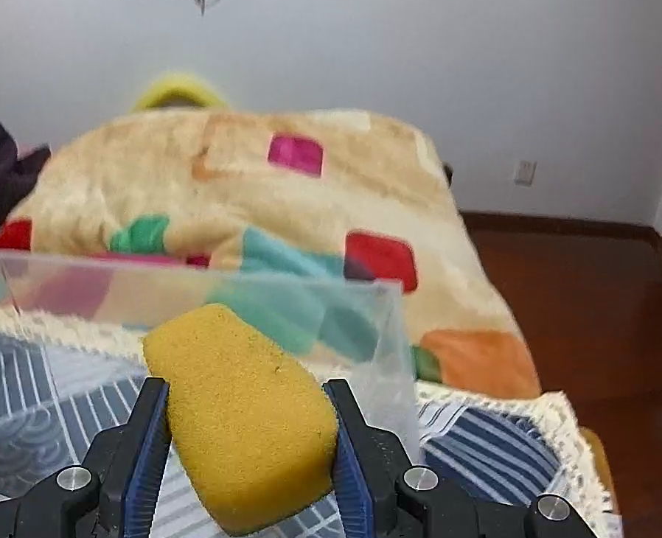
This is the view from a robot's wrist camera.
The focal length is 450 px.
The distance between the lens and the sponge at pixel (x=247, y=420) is 9.8 centimeters.
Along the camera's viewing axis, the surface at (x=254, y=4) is 121.2 centimeters out.
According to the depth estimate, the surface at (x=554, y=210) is 173.5 centimeters from the camera.
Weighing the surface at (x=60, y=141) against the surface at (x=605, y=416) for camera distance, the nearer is the surface at (x=605, y=416).
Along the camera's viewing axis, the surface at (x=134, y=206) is 58.0 centimeters out.
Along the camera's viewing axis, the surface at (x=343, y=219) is 57.5 centimeters out.
